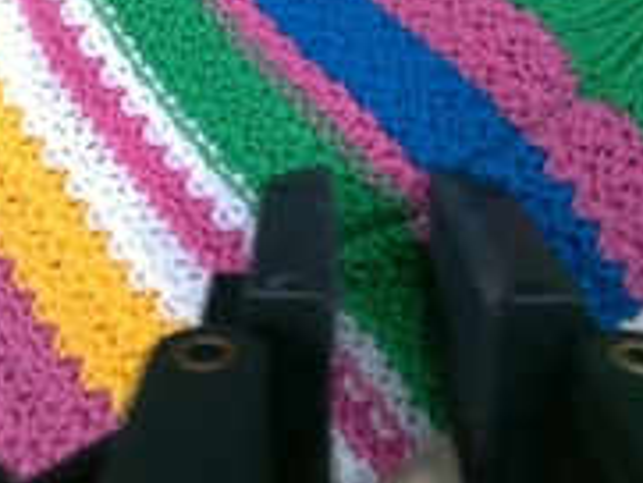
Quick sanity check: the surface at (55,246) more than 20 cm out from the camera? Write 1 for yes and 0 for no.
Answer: 0
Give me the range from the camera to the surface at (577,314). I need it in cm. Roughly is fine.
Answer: Approx. 7 cm.
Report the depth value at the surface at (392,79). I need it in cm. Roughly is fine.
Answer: Approx. 9 cm.
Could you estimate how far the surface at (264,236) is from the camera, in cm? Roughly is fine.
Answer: Approx. 8 cm.
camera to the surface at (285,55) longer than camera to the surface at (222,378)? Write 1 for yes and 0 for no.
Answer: 1
